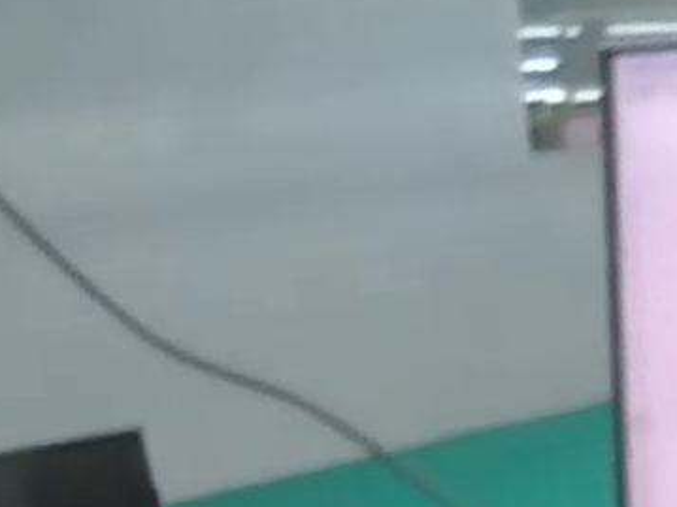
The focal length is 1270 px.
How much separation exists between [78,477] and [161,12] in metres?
0.85

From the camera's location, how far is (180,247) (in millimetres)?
1243

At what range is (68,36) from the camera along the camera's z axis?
1125 mm

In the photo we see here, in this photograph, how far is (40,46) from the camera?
110.0cm

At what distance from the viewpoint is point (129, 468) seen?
45.0 cm

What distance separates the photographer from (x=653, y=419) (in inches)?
23.16

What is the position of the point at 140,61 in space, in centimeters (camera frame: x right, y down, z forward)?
(-19.4, -18.7, 122.2)

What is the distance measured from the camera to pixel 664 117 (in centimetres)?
56.3

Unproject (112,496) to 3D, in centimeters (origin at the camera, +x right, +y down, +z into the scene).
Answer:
(-8.0, 8.6, 44.1)

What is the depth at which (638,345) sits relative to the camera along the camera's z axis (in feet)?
1.91

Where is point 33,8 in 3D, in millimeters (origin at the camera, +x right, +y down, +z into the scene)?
(-265, -212, 1076)

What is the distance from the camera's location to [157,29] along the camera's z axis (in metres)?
1.23

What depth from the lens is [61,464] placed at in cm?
43.1
